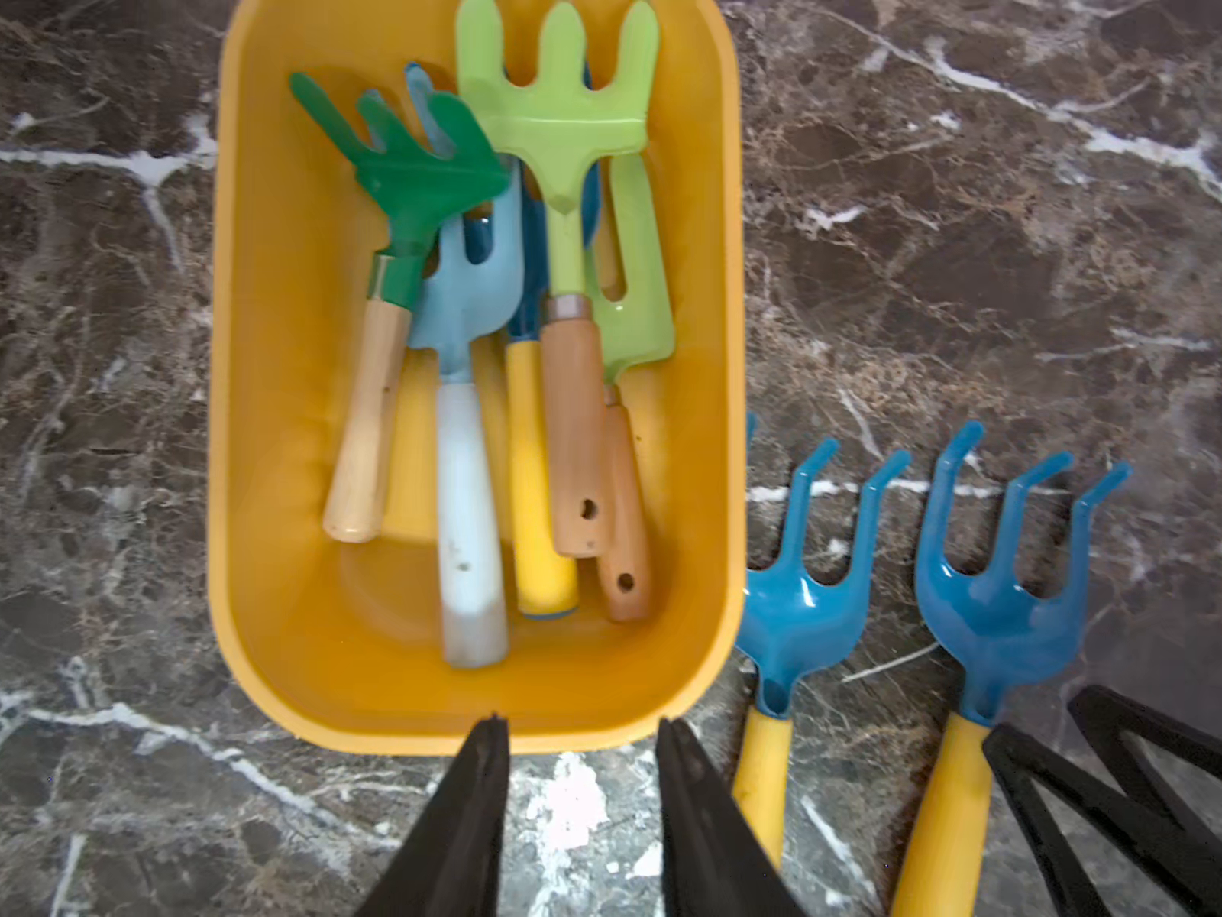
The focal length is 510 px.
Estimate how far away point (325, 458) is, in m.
0.210
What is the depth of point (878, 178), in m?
0.233
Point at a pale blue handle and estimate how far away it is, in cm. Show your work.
Position in the image: (473, 594)
Edge pixels: (439, 526), (496, 523)
Apparent span = √((496 - 439)² + (526 - 523)²) = 57 px
Physical span ≈ 2.2 cm
Depth = focal length × physical span / apparent span = 510 × 2.2 / 57 = 19.7 cm
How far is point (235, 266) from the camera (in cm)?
15.9
